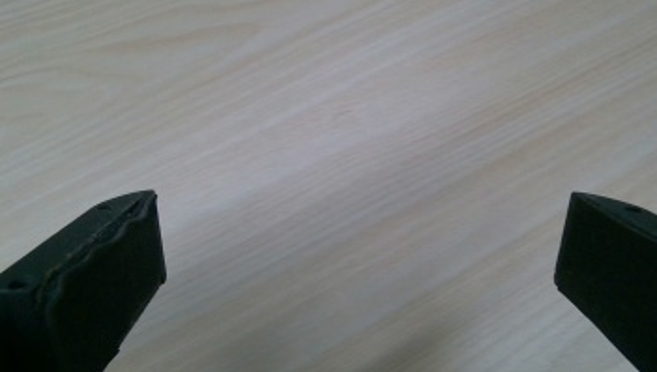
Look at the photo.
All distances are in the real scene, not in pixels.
Straight-line distance, point (588, 28) to point (274, 298): 18.5 centimetres.
In the comparison between point (605, 40) and point (414, 270), the closer to the camera is point (414, 270).
Point (588, 28) lies at roughly 18.8 centimetres from the camera.
The photo places point (75, 202) at a depth of 14.1 centimetres.
From the camera's viewpoint, the closer of point (274, 298) and point (321, 150) is point (274, 298).
The distance between the camera and point (547, 251) comes out to 13.9 centimetres.
